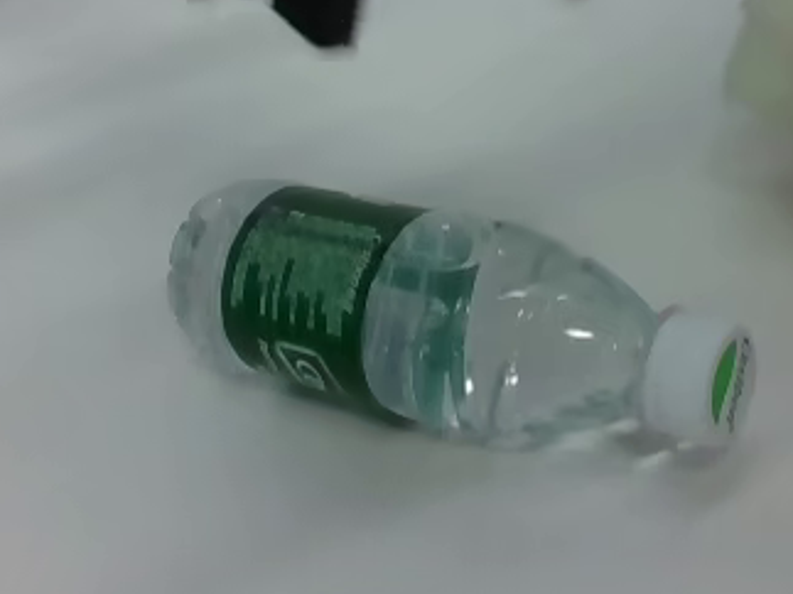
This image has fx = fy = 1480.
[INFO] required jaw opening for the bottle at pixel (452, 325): 61 mm
